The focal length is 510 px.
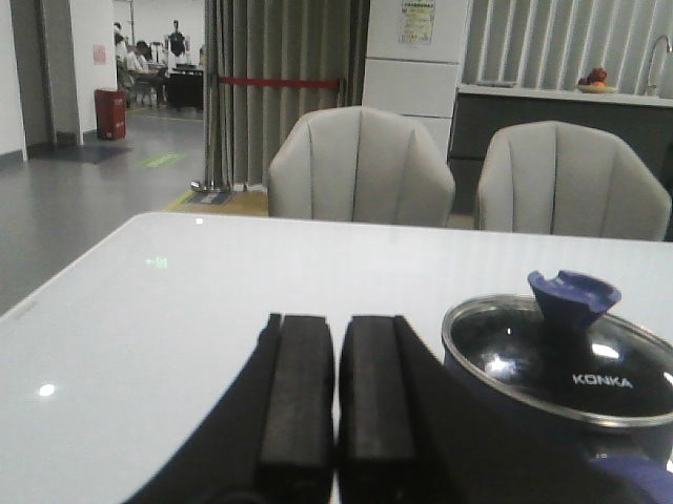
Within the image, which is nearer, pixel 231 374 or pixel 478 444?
pixel 478 444

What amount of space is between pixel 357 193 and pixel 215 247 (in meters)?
0.68

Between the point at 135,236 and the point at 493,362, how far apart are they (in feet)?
2.01

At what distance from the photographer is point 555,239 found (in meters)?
0.91

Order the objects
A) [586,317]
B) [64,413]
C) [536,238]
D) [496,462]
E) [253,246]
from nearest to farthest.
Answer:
1. [496,462]
2. [586,317]
3. [64,413]
4. [253,246]
5. [536,238]

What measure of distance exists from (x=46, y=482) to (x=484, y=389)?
0.966 feet

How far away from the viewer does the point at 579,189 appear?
134.5 centimetres

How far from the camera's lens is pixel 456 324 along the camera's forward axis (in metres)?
0.41

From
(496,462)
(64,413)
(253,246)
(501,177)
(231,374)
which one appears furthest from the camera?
(501,177)

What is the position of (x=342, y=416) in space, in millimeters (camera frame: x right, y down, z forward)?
(1, 32, 87)

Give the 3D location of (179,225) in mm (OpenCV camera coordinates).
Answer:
(-262, -6, 855)

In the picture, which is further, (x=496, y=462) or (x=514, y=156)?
(x=514, y=156)

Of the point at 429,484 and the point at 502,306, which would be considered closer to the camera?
the point at 429,484

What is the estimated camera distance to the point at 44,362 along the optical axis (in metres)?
0.47

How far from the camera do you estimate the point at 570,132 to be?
4.493 ft

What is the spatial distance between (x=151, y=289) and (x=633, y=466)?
52.3 cm

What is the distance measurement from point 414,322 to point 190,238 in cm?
39.2

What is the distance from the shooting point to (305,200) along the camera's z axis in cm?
133.9

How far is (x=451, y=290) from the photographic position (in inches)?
26.78

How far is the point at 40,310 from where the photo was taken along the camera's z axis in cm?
56.3

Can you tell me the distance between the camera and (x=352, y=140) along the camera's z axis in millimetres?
1389

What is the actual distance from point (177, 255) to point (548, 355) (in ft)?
1.76

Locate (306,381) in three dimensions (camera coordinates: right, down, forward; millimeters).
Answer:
(-5, 26, 89)
